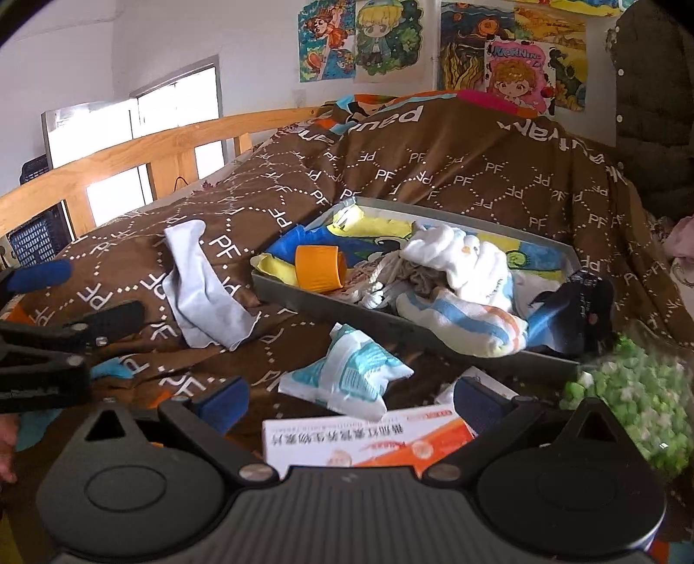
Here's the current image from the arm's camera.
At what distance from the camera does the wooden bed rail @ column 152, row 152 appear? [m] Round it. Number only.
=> 0.48
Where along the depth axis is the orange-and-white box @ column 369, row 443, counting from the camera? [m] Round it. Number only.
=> 0.17
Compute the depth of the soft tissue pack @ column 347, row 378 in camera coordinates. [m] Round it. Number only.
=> 0.20
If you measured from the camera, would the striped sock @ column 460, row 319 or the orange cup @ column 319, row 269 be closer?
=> striped sock
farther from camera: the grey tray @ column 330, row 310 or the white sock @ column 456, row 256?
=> grey tray
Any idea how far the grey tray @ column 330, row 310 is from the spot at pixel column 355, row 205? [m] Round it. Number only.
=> 0.26
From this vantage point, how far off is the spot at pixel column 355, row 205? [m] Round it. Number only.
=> 0.50
